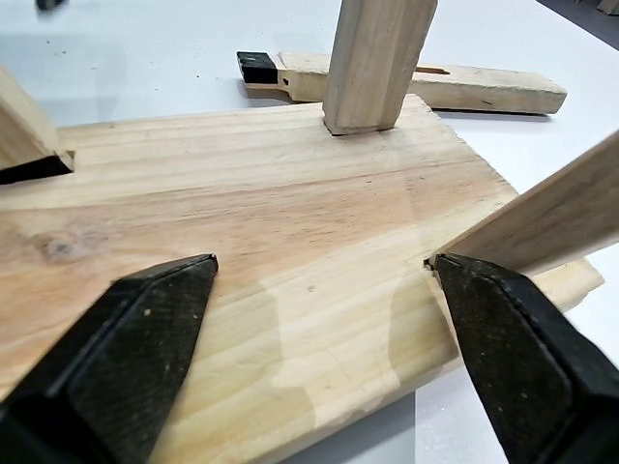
closest between pixel (428,109) and pixel (114,130) = pixel (114,130)
pixel (384,80) depth from viewpoint (cm) = 16
pixel (218,412) range from camera (cm) = 8
pixel (145,173) range from camera (cm) = 12
distance camera to pixel (363,66) (cm) = 15
